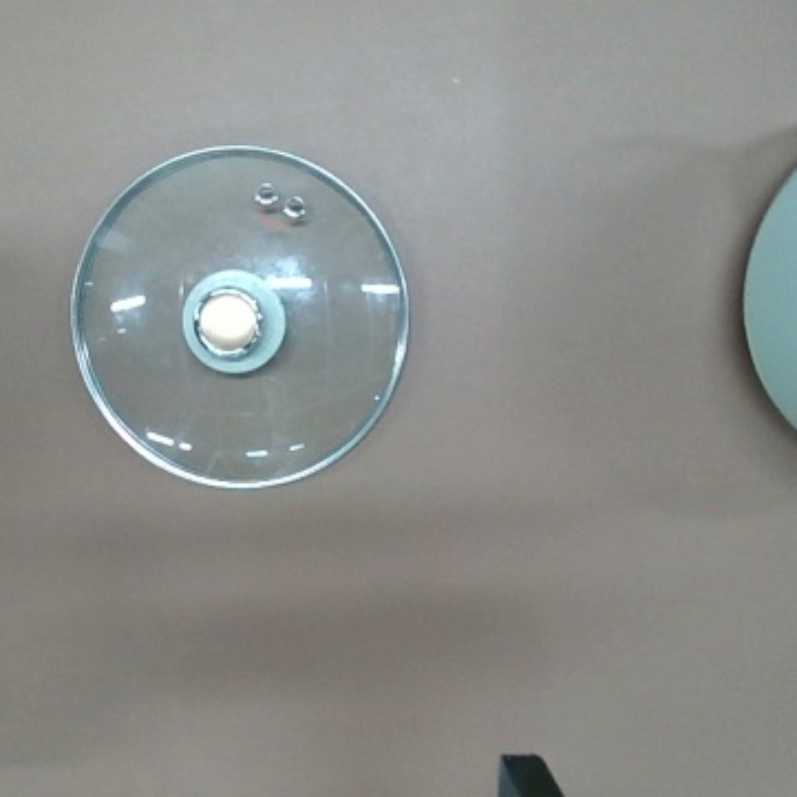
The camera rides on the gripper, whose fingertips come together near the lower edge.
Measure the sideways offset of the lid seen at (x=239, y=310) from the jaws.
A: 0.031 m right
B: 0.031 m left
B
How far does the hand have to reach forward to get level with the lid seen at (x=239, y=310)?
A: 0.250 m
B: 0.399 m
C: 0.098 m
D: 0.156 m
B
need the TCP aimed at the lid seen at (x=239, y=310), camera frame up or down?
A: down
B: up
B
